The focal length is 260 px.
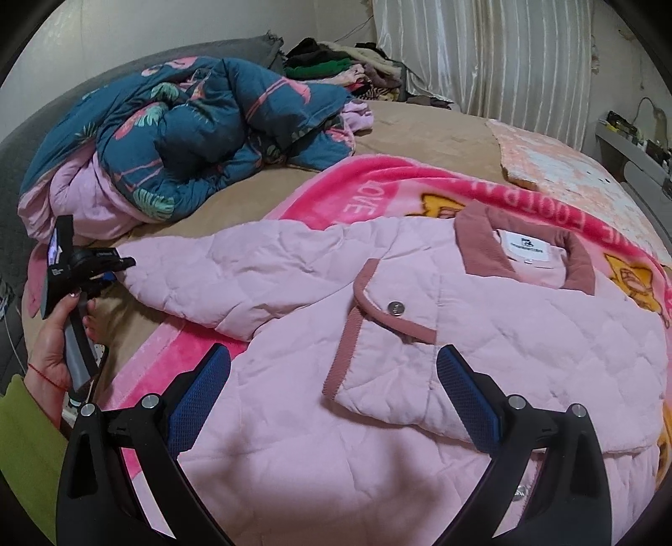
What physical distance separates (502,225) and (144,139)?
72.5 centimetres

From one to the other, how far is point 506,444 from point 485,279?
203 millimetres

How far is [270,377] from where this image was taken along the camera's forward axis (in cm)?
19.9

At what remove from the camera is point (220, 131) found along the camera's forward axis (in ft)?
1.604

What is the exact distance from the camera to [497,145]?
2.298 feet

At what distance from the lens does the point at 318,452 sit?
6.15 inches

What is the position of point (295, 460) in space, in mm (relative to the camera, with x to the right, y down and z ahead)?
(-28, 134, 150)

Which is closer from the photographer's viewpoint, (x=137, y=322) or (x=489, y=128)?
(x=137, y=322)

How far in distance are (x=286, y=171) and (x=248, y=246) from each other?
1.184ft

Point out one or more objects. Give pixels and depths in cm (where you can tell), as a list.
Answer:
- cluttered shelf (630, 143)
- teal flamingo-print duvet (202, 126): 46.2 cm
- darker pink collar (483, 240): 27.9 cm
- pale pink quilted jacket (420, 336): 18.9 cm
- bright pink fleece blanket (378, 185): 45.5 cm
- white curtain (483, 51)

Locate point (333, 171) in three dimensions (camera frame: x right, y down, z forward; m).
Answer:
(-0.001, -0.205, 0.479)

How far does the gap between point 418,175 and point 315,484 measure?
19.84 inches

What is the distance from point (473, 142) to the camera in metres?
0.706

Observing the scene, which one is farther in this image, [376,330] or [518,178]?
[518,178]

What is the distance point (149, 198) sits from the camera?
16.70 inches

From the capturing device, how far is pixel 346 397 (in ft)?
0.544

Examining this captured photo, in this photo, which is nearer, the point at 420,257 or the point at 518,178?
the point at 420,257

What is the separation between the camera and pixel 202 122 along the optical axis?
1.514ft
